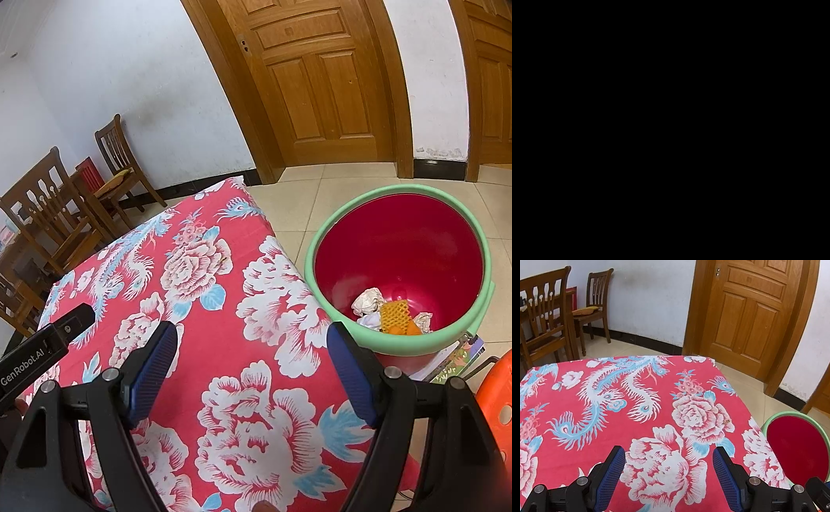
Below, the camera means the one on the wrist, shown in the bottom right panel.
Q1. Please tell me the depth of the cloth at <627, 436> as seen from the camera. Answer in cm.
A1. I'd say 23.4 cm.

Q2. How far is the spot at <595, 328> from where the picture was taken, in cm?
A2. 190.2 cm from the camera.

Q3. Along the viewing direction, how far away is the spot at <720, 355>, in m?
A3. I'd say 1.626 m.

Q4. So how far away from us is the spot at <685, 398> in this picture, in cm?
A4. Estimated at 32.3 cm.

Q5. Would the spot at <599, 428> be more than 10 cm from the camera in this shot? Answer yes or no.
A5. Yes.

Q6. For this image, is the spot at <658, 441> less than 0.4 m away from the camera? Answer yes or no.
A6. Yes.

